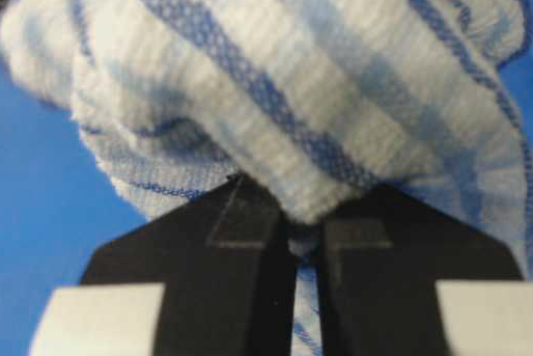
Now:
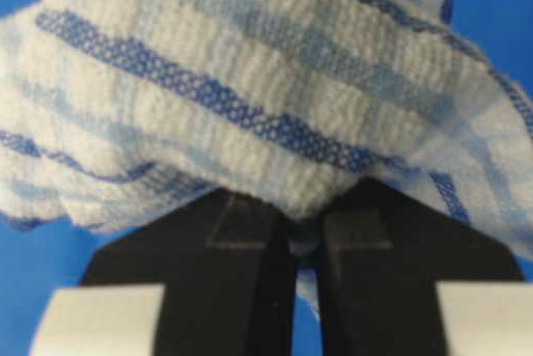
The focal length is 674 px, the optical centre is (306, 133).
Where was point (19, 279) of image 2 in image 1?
out of view
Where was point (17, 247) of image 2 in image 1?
out of view
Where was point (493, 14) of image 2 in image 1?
out of view
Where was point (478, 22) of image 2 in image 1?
out of view
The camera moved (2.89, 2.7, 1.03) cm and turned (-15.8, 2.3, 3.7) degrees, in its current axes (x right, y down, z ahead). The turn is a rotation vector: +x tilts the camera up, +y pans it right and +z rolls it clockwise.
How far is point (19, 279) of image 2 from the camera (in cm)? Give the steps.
Same point in image 1: out of view, so can't triangulate
Depth by eye: about 34.9 cm
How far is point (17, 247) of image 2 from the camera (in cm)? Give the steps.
Same point in image 1: out of view, so can't triangulate
Depth by eye: about 35.8 cm
